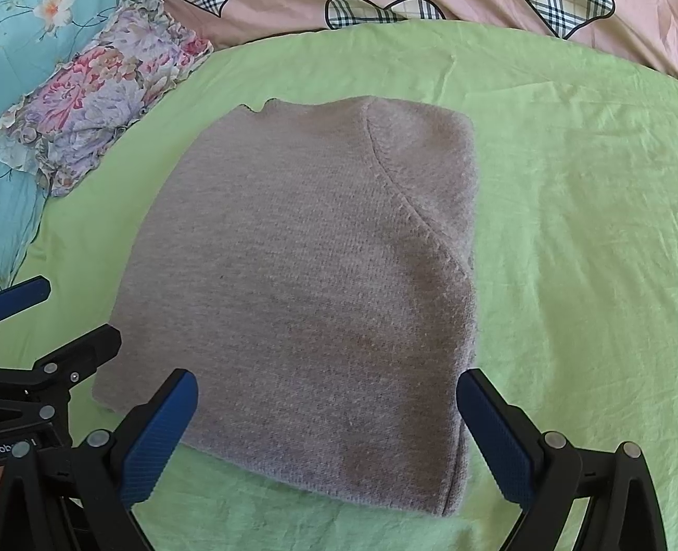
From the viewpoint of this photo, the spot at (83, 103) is 35 centimeters away.
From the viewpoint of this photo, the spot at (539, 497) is 5 centimeters away.
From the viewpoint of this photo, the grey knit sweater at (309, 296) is 15 centimeters away.
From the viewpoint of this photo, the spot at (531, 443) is 6 centimeters away.
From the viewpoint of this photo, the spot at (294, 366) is 14 centimeters away.
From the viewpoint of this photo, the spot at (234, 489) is 13 centimeters away.
